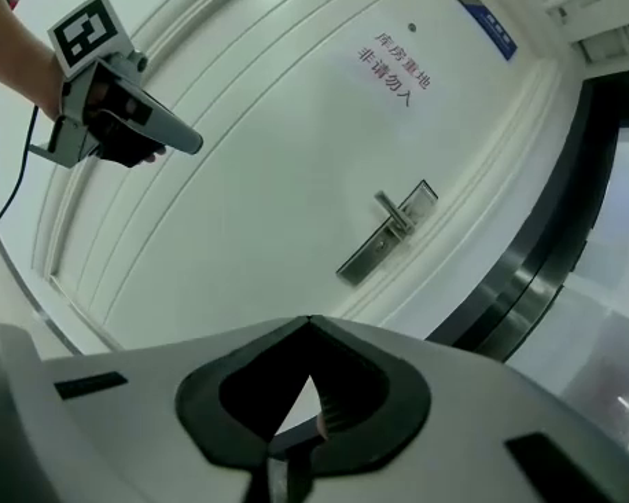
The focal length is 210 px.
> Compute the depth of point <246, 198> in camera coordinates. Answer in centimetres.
Around 45.9 cm.
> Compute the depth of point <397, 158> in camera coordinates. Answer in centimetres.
Around 45.9 cm.
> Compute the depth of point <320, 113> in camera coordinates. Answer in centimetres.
Around 40.8 cm.
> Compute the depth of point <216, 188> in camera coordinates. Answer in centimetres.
Around 44.4 cm.
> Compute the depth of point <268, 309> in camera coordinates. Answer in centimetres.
Around 56.2 cm.
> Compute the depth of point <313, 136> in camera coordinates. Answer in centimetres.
Around 42.6 cm.
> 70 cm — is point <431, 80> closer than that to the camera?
Yes
